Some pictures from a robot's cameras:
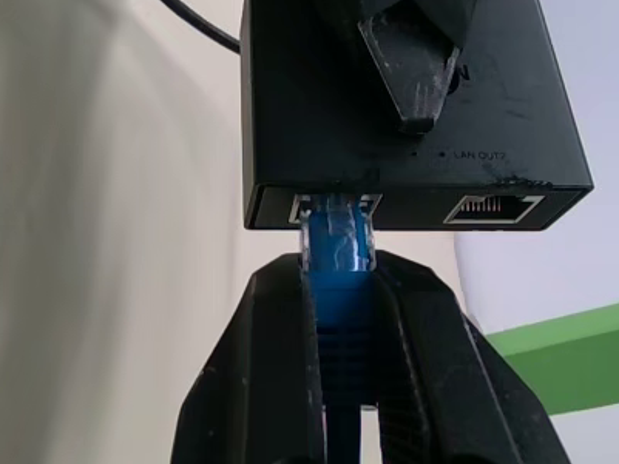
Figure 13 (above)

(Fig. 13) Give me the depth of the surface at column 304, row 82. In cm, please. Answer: The camera is 9.9 centimeters from the surface at column 304, row 82.
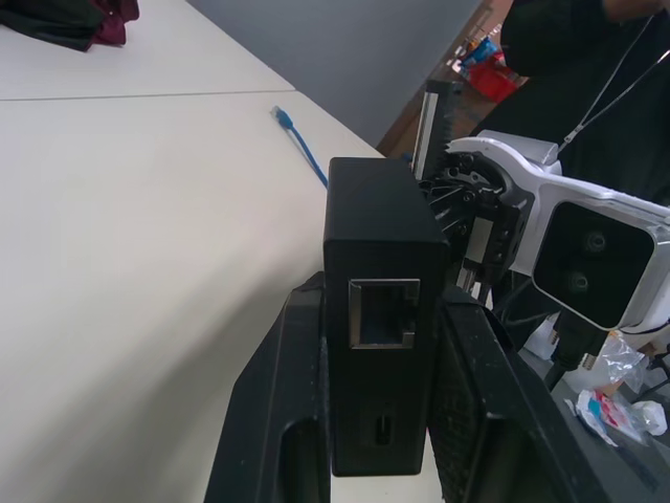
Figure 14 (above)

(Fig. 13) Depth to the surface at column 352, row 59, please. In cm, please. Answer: Maybe 9.8 centimeters.
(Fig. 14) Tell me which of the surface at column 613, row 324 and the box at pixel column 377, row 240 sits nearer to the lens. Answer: The box at pixel column 377, row 240 sits closer.
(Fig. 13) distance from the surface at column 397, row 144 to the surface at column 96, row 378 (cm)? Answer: Close to 11.5 centimeters.
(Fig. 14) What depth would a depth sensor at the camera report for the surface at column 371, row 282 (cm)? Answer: Looks like 7.2 centimeters.
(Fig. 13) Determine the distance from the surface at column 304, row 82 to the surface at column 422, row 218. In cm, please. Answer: About 2.9 centimeters.
